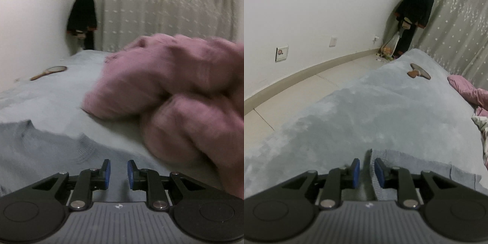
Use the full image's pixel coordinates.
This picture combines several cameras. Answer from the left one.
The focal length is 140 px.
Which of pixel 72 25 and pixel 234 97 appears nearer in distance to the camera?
pixel 234 97

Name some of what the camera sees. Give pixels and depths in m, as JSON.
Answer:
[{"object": "crumpled pink quilt", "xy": [183, 93], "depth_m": 0.201}]

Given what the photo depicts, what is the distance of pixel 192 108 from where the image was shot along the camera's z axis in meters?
0.179

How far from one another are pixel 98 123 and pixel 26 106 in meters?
0.262

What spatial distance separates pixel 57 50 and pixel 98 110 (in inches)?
77.71

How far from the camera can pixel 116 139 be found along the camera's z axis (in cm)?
27.6

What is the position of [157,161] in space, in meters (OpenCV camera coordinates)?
(0.063, 0.069, 0.233)

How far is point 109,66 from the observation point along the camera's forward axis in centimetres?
39.9

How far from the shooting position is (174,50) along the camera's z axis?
188mm

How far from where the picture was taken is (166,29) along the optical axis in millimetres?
1712

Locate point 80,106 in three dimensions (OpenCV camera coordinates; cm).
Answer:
(-11.7, -4.5, 38.5)

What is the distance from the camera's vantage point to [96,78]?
0.597 metres

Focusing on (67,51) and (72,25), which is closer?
(72,25)

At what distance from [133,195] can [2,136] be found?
328 mm

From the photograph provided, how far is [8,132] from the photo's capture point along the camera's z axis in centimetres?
26.2

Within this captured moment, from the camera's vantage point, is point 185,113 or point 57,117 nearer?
point 185,113

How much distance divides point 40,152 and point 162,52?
0.927ft

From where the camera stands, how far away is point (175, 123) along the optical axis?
0.202 m
